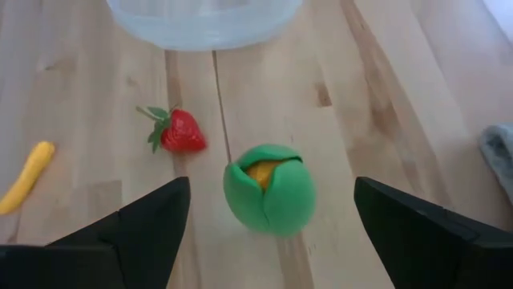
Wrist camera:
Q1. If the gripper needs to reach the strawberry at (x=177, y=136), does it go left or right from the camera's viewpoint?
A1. left

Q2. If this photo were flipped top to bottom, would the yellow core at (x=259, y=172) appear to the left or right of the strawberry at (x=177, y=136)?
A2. right

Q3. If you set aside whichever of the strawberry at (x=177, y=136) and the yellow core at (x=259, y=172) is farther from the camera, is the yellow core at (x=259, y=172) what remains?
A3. yes

